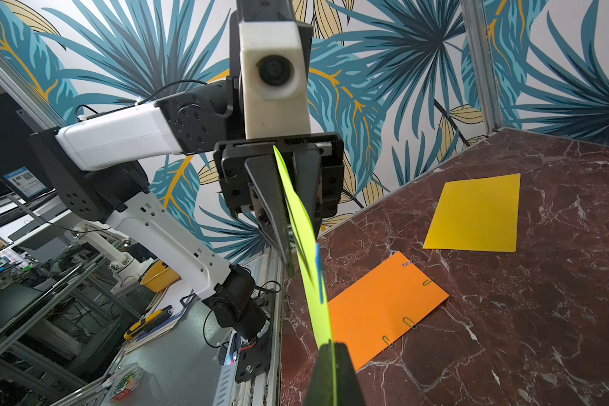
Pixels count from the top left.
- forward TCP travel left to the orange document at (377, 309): 0.256 m
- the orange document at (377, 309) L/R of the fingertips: right
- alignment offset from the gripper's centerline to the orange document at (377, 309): right: 0.079 m, down: 0.241 m
